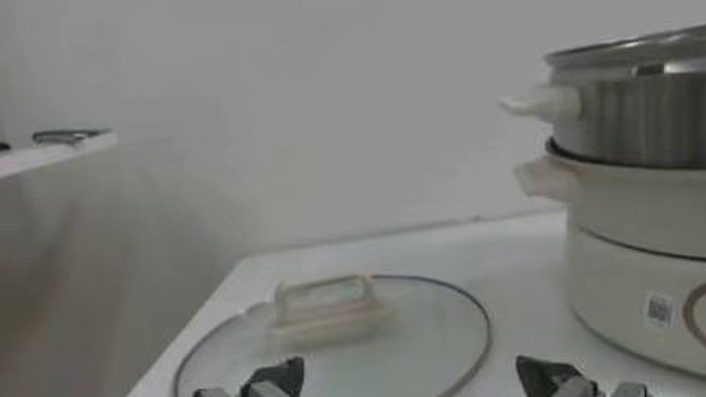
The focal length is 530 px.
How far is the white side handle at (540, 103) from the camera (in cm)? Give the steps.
True size ~ 6.0 cm
Opposite edges: (500, 103), (580, 103)
Apparent size = 580 - 500 = 80 px
Distance = focal length * true size / apparent size = 530 * 6.0 / 80 = 39.8 cm
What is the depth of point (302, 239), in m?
0.794
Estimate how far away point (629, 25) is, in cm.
67.6
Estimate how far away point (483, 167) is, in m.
0.747
